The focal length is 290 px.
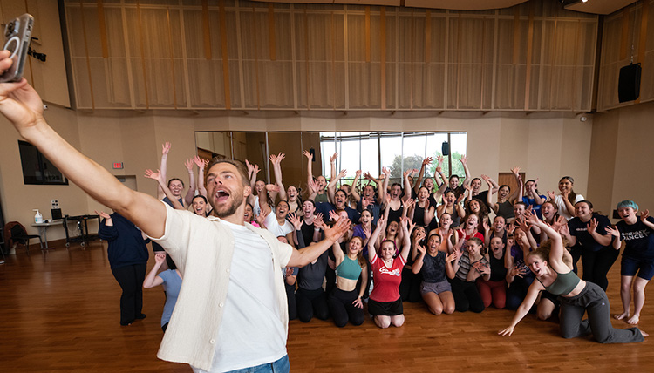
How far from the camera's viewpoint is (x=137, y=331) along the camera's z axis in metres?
3.39

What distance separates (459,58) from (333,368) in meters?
9.53

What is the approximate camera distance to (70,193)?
872 centimetres

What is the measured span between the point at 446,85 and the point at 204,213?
27.4ft

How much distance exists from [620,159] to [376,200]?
29.2 ft

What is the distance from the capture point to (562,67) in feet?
30.0

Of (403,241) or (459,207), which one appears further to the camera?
(459,207)

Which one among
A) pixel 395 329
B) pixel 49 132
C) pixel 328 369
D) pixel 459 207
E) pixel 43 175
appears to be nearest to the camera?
pixel 49 132

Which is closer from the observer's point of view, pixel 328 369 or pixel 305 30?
pixel 328 369

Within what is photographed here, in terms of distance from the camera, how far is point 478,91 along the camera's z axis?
30.1ft

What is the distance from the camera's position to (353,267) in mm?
3660

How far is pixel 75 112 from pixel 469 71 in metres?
12.2

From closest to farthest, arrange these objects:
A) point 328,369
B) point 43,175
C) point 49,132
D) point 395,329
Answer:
1. point 49,132
2. point 328,369
3. point 395,329
4. point 43,175

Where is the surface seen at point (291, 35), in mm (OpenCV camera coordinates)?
(-1063, -4556, 8719)

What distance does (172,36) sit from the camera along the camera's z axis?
8383mm

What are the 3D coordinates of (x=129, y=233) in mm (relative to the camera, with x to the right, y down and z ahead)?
(-2382, 563, 3492)

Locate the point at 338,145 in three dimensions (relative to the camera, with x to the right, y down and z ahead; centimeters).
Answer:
(39, -136, 970)

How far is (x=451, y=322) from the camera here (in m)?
3.45

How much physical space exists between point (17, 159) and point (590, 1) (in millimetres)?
16001

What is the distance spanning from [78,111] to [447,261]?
1095 cm

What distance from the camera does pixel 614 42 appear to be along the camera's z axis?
8734mm

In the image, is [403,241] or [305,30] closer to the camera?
[403,241]

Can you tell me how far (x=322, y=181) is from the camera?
5.41 meters
